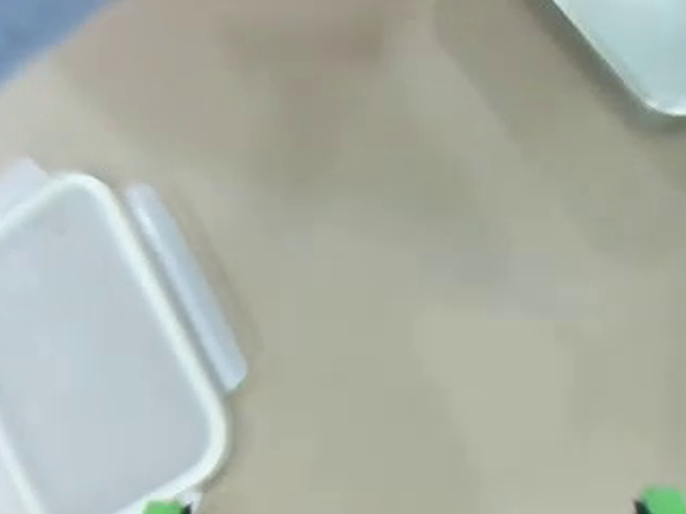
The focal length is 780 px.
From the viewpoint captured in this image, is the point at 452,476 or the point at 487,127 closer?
the point at 452,476

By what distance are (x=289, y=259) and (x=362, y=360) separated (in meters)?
0.064

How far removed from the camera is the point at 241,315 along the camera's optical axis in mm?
398

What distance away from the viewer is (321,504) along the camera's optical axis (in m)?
0.377

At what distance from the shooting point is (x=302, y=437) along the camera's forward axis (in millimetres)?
384

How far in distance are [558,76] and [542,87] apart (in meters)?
0.010

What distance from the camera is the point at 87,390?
403 mm

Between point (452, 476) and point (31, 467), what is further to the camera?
point (31, 467)

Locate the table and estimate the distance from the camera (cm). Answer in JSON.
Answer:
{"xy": [439, 267], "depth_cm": 38.5}

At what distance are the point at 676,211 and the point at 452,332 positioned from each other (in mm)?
130

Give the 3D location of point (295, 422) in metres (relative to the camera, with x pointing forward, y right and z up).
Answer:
(0.385, -0.024, -0.083)

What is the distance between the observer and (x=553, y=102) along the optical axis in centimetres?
38.9

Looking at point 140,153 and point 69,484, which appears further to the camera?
point 140,153

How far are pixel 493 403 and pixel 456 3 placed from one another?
21.3 centimetres

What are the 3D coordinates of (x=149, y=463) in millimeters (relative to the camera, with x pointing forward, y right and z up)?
(390, -102, -106)

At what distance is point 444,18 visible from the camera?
0.406 meters

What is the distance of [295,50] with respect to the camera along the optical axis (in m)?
0.417

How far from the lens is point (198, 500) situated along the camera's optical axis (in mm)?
387
